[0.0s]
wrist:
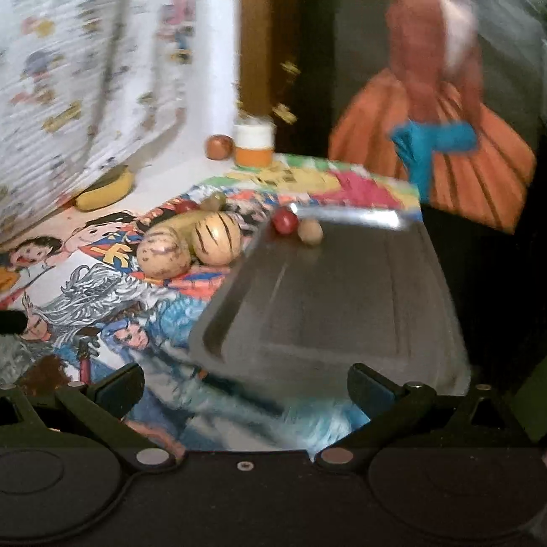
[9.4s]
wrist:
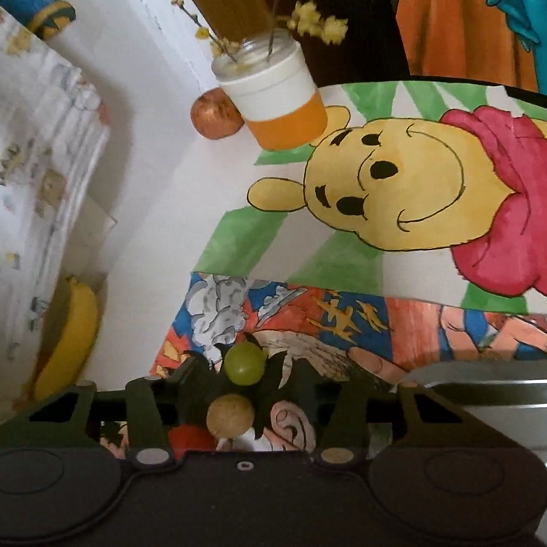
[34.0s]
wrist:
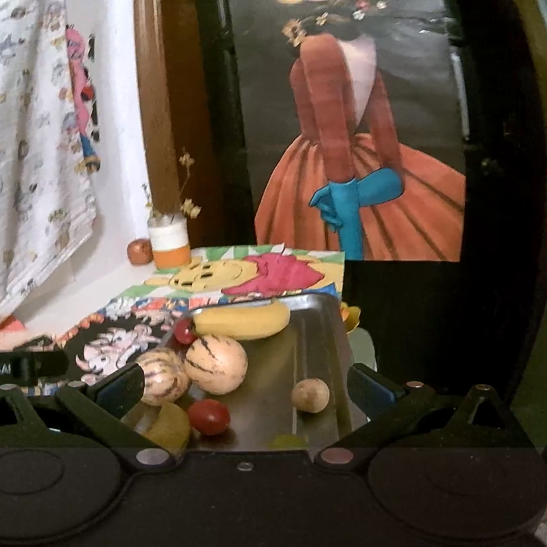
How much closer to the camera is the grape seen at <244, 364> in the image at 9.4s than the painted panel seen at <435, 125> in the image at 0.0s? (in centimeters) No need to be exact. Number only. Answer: 45
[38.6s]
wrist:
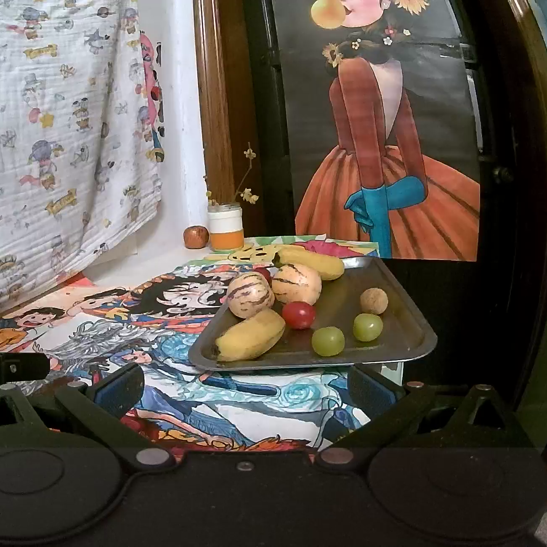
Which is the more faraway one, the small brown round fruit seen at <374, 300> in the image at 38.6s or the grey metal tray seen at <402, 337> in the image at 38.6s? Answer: small brown round fruit
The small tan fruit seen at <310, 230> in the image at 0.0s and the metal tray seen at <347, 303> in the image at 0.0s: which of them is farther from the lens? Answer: small tan fruit
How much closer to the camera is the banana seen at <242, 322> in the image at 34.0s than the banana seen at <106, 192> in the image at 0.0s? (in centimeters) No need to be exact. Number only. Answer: 16
